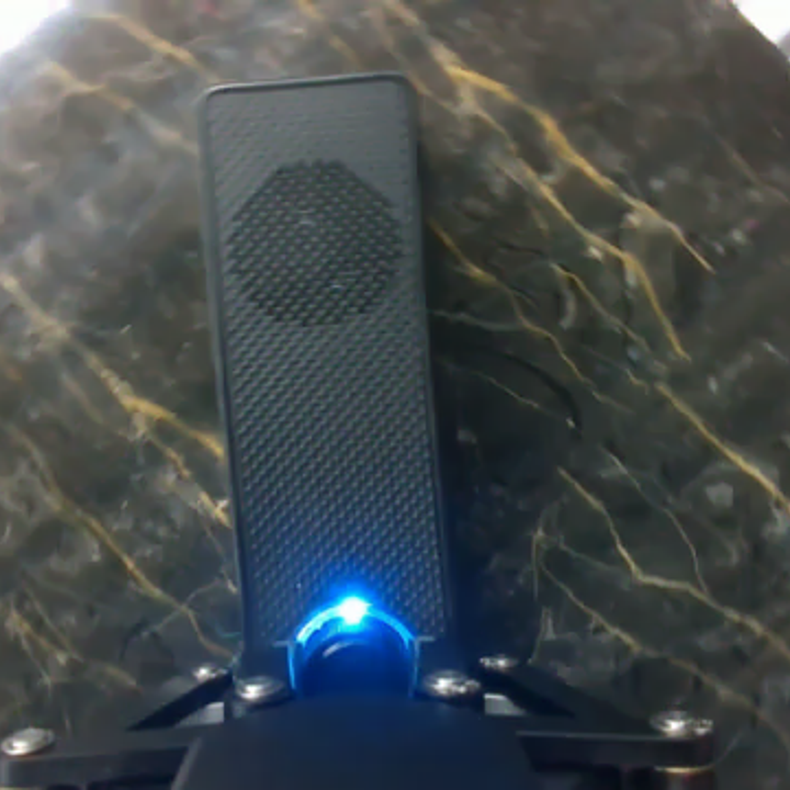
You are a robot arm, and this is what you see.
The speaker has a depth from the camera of 25.6 centimeters.
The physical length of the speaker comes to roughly 13.5 centimeters.
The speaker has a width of 5.5 centimeters.
